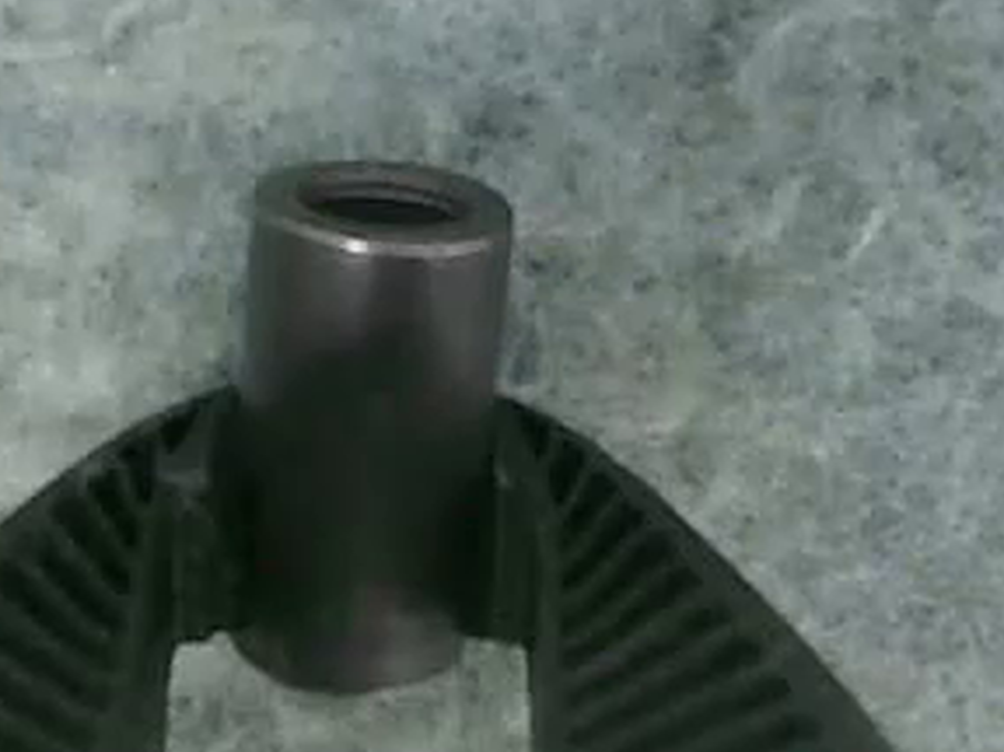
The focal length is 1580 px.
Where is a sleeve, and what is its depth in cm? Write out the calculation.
Position in the image: (372, 365)
Endpoints: (236, 418), (491, 437)
Apparent span = √((491 − 236)² + (437 − 418)²) = 256 px
Real span ≈ 1.9 cm
Distance = focal length × real span / apparent span = 1580 × 1.9 / 256 = 11.7 cm
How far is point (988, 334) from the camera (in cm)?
14.0
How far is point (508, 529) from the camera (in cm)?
11.8
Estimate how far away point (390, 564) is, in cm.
11.8
